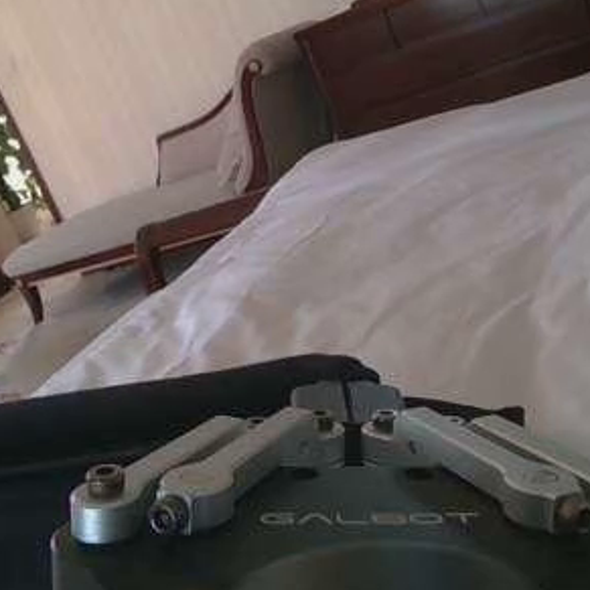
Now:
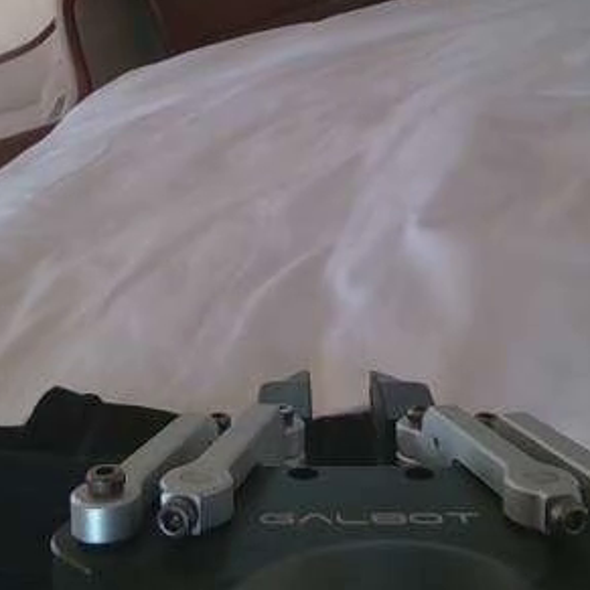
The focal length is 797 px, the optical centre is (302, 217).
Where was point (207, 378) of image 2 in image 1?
[458, 381]
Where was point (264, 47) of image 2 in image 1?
[443, 130]
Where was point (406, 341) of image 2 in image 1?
out of view
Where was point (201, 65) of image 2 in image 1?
[389, 146]
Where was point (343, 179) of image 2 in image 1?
[535, 247]
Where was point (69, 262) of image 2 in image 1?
[326, 308]
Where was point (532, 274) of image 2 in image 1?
out of view
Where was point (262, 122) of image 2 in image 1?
[457, 200]
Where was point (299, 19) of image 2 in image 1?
[454, 89]
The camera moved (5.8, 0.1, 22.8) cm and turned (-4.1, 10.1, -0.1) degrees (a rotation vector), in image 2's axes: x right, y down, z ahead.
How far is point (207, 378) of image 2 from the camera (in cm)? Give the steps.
In image 1: (458, 381)
Lens distortion: small
Without the rotation = (458, 381) rotated by (4.1, -10.1, 0.1) degrees = (314, 320)
Shift in x = 314 - 207 = 107 px
Pixels from centre = 314 - 302 = 12 px
Depth = (focal length · move right - pixels from centre · move ahead) / shift = (797 · 5.8 - 12 · 22.8) / 107 = (4622.6 - 273.6) / 107 = 4349 / 107 = 40.6 cm
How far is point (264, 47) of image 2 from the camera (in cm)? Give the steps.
In image 1: (443, 130)
Lens distortion: small
Without the rotation = (443, 130) rotated by (4.1, -10.1, 0.1) degrees = (302, 74)
Shift in x = 302 - 264 = 38 px
Pixels from centre = 302 - 302 = 0 px
Depth = (focal length · move right - pixels from centre · move ahead) / shift = (797 · 5.8 - 0 · 22.8) / 38 = (4622.6 - 0) / 38 = 4622.6 / 38 = 121.6 cm
